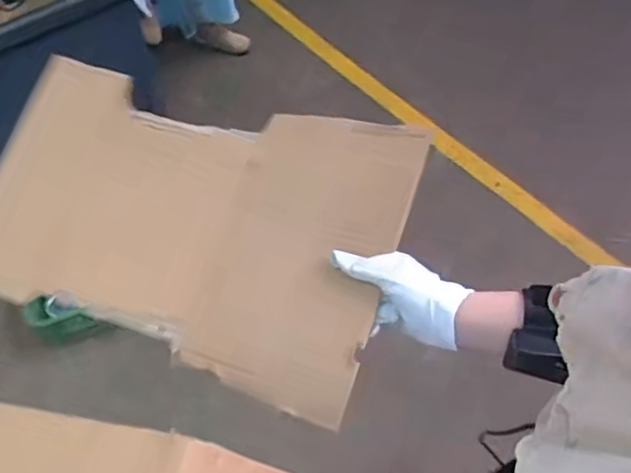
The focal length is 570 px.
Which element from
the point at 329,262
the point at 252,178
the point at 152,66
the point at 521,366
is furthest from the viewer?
the point at 152,66

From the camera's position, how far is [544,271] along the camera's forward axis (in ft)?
5.457

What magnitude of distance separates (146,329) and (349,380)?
239mm

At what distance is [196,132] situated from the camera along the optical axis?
2.245 ft

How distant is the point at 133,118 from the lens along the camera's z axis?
0.687 metres

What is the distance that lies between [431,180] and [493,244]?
0.282 meters

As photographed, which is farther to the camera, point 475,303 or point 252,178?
point 252,178

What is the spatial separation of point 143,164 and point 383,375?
83.8cm

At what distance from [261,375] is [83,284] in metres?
0.231

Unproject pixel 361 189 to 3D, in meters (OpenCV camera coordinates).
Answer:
(0.048, -0.049, 0.606)

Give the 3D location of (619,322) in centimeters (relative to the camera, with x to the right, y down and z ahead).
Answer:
(14.2, 4.0, 27.3)

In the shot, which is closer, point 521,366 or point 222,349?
point 521,366

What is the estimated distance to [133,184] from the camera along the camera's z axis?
0.656m

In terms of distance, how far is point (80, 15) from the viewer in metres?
1.485

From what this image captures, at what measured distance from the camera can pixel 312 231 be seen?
60.8 centimetres

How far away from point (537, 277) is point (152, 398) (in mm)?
1125

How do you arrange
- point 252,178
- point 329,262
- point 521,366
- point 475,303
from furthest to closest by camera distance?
point 252,178 > point 329,262 > point 475,303 > point 521,366

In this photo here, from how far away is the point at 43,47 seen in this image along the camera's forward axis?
150.6cm

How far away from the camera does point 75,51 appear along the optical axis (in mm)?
1545

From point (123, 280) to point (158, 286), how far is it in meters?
0.042

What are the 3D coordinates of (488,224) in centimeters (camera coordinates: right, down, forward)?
(52.0, -3.6, 174.6)

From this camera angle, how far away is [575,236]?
1715mm

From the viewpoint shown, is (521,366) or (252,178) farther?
(252,178)
